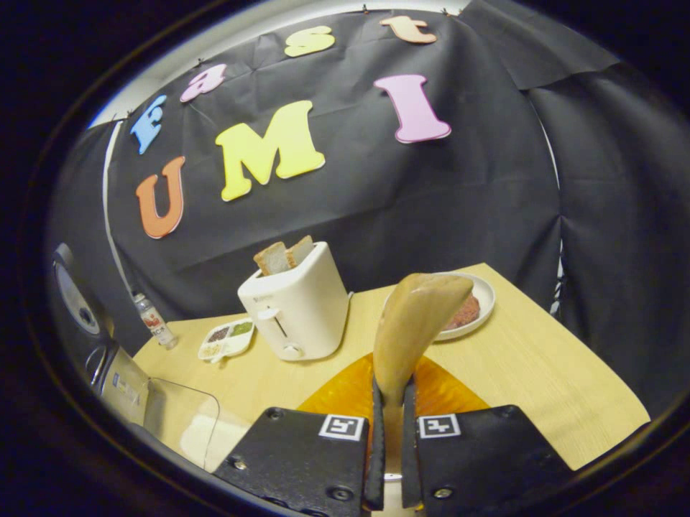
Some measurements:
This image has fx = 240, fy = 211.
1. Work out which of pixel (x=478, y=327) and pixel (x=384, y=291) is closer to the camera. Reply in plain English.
Looks like pixel (x=478, y=327).
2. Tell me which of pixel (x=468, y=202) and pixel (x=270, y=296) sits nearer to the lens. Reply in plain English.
Pixel (x=270, y=296).
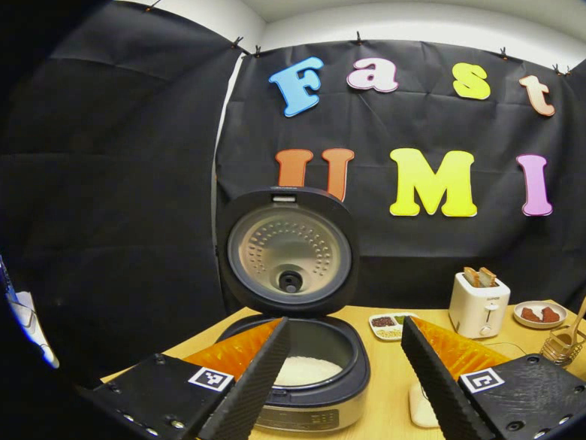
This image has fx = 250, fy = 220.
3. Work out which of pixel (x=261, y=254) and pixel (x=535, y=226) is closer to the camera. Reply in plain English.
Looks like pixel (x=261, y=254).
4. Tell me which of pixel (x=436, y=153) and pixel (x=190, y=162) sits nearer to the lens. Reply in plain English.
Pixel (x=436, y=153).
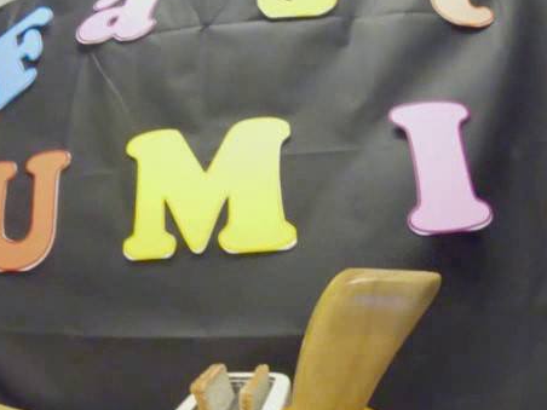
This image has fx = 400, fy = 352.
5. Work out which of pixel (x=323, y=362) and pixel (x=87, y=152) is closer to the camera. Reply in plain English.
Looks like pixel (x=323, y=362).
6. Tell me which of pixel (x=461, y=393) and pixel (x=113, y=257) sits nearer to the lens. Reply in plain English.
Pixel (x=461, y=393).
